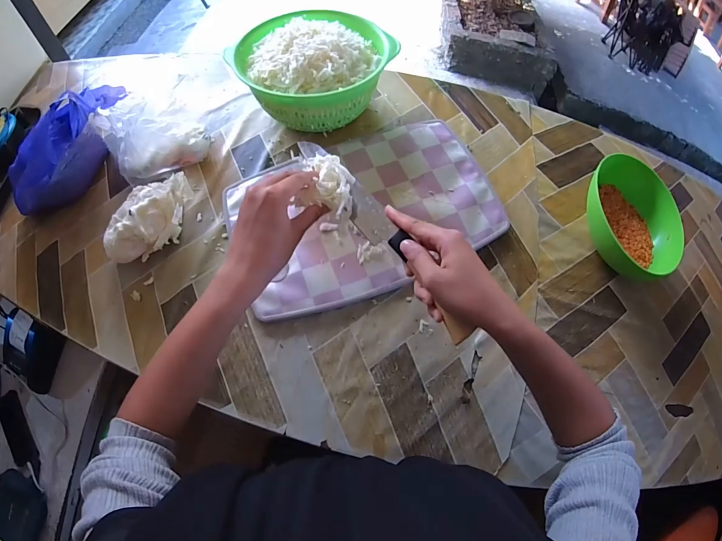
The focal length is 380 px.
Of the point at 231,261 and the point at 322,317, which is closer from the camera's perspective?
the point at 231,261

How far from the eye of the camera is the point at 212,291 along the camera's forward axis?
1.046 feet

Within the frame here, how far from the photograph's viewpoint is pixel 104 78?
603mm

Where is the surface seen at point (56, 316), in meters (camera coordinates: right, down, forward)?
(-0.438, 0.078, 0.415)

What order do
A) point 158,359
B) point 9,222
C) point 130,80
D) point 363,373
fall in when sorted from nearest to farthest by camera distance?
1. point 158,359
2. point 363,373
3. point 9,222
4. point 130,80

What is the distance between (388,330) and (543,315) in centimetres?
21.4

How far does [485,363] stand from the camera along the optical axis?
1.421 ft

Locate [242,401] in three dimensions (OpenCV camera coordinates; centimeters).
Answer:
(-13.0, 15.4, 39.9)

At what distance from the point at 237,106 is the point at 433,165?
342 mm

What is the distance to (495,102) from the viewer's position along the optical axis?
594 mm

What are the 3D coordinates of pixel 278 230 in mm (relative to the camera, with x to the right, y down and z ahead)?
(-75, -37, 336)

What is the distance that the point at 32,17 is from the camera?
0.537 metres

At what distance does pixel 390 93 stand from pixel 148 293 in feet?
1.616

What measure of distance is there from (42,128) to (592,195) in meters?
0.777

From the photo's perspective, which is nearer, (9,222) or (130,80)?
(9,222)

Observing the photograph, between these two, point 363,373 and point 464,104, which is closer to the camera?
point 363,373

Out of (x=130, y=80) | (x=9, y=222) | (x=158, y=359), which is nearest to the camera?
(x=158, y=359)

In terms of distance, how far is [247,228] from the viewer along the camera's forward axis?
0.327m

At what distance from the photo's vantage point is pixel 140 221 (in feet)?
1.288

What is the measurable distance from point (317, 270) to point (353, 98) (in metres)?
0.229

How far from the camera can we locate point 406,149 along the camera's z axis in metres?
0.520

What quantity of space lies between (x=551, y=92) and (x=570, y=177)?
219.4 cm

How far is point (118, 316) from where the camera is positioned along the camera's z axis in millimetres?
425
